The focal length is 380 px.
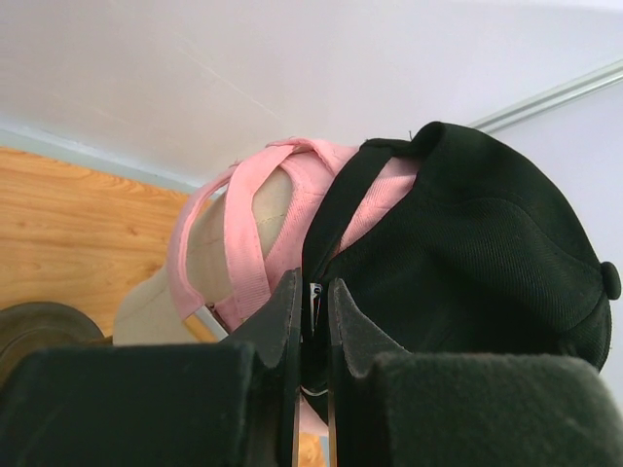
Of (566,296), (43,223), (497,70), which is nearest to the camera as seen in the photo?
(566,296)

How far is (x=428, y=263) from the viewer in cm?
16.5

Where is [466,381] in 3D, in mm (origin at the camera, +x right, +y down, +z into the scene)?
(13, 13, 33)

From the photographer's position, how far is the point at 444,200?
173 millimetres

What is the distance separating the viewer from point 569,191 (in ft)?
2.34

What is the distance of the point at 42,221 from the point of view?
462mm

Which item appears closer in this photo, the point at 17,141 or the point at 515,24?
the point at 17,141

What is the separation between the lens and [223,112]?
0.55m

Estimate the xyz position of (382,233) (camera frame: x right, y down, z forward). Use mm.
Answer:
(28, -1, 167)

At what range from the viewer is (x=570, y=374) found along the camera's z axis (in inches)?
1.33

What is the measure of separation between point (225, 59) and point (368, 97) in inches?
9.67

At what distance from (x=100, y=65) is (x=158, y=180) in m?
0.26

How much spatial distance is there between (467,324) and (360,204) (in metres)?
0.07

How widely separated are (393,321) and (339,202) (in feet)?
0.18

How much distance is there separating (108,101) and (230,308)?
0.42 metres

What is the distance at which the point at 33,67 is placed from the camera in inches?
15.55

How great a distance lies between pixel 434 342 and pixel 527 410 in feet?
0.47

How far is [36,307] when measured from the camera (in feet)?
1.33

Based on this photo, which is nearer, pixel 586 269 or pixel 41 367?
pixel 41 367

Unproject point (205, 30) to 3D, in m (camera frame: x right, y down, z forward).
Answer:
(-0.120, -0.222, 0.404)

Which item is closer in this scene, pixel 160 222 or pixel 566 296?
pixel 566 296

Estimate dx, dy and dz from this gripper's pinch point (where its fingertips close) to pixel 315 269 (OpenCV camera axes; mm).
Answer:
(0, -5, 4)

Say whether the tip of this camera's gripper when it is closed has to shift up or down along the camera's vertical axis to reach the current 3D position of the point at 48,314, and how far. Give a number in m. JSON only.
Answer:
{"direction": "down", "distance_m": 0.067}

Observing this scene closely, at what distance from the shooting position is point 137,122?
523 millimetres

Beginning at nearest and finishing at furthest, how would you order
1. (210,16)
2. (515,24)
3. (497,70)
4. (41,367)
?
(41,367)
(210,16)
(515,24)
(497,70)

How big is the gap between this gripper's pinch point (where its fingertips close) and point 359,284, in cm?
2.2

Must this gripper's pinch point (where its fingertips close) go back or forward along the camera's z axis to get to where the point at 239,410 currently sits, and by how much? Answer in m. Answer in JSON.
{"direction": "back", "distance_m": 0.118}
